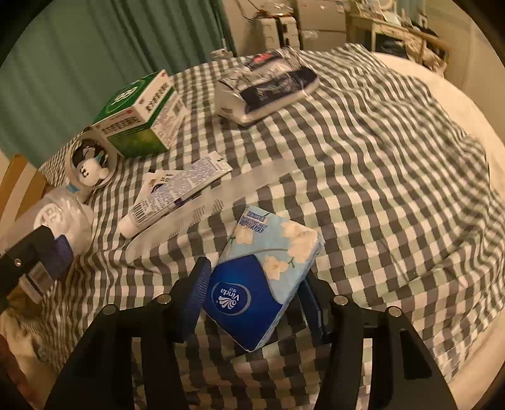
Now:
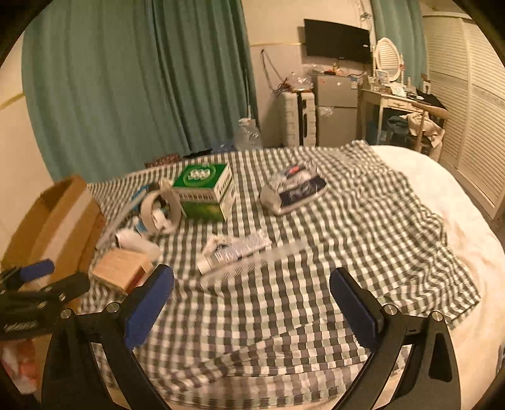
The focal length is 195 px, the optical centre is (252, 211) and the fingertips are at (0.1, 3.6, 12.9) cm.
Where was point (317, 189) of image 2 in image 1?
[304, 85]
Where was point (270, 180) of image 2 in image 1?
[223, 76]
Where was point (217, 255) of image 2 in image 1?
[143, 205]
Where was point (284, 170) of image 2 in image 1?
[247, 61]
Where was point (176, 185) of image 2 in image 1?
[98, 119]
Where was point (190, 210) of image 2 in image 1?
[122, 146]
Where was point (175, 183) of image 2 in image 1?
[99, 118]
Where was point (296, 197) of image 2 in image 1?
[269, 96]
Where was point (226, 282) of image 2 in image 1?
[157, 249]
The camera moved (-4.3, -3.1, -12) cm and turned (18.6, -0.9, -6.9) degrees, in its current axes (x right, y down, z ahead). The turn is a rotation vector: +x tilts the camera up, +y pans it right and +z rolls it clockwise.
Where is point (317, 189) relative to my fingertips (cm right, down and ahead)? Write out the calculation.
Match in image 1: (304, 85)
Lens distortion: too large to triangulate
Depth ≈ 33.6 cm
Right of the camera ≈ 11.8 cm
Down from the camera ≈ -3.9 cm
From the fingertips = (right, down, depth) - fingertips = (11.8, -3.9, 33.6) - (0.1, 3.6, 12.9) = (11.7, -7.5, 20.7) cm
Between the fingers? no
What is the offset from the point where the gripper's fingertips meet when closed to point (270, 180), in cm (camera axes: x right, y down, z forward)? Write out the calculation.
Match in image 1: (223, 76)
Lens distortion: significant, but it mostly cancels in the depth
Without the rotation = (223, 76) rotated by (-18.6, 0.9, 6.9) degrees = (241, 153)
Parallax in x = 241 - 270 = -29 px
Pixels from centre = 241 - 252 = -11 px
Depth = (focal length × move right - pixels from centre × move ahead) / parallax = (195 × (-4.3) - (-11) × (-12)) / (-29) = (-838.5 - 132) / (-29) = -970.5 / (-29) = 33.5 cm
Right of the camera = (x - centre x) × depth / focal length = (270 - 252) × 33.5 / 195 = 3.1 cm
Down from the camera = (y - centre y) × depth / focal length = (180 - 211) × 33.5 / 195 = -5.3 cm
From the fingertips = (right, down, depth) - fingertips = (3.1, -5.3, 33.5) - (0.1, 3.6, 12.9) = (3.0, -8.9, 20.6) cm
Between the fingers? no
